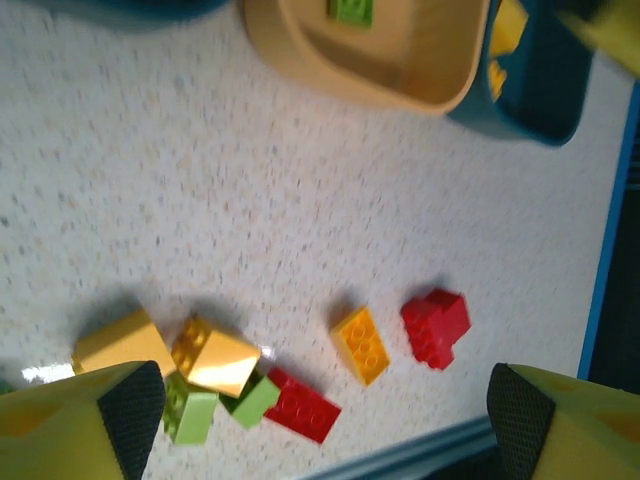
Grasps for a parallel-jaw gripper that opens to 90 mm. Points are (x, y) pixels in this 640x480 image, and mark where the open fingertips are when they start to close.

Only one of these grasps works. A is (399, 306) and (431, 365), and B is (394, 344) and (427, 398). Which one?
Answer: A

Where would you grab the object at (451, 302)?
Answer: [[413, 369], [445, 281]]

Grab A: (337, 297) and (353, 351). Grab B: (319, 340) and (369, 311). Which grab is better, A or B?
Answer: B

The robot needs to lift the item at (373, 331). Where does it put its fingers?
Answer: [[327, 365], [377, 322]]

